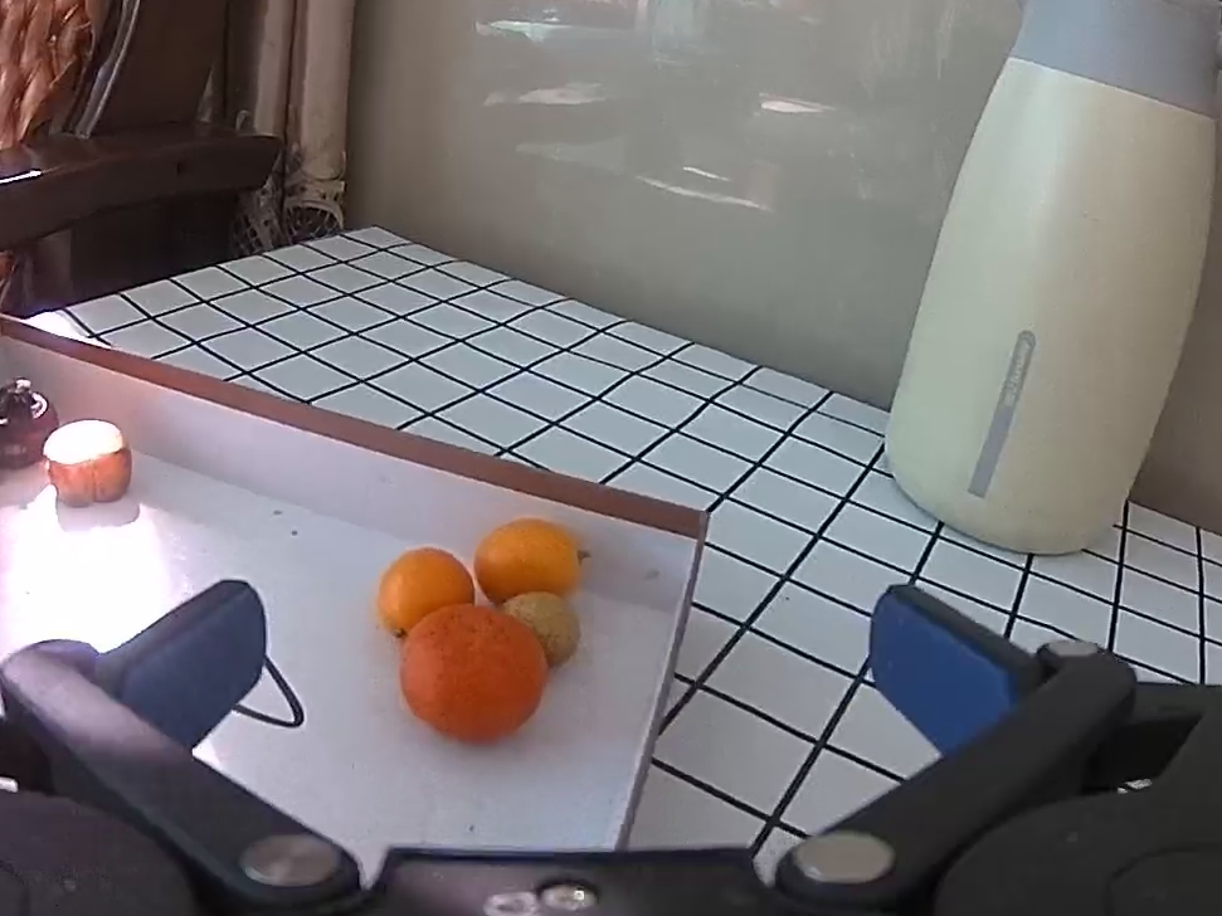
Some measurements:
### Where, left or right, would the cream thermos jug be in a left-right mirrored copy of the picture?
Left.

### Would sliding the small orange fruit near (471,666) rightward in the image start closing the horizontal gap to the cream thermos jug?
Yes.

